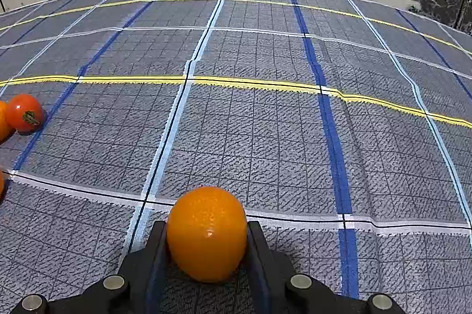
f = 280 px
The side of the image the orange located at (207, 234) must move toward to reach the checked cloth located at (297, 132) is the right.
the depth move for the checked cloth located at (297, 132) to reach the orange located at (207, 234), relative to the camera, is closer
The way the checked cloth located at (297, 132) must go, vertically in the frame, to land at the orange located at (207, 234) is down.
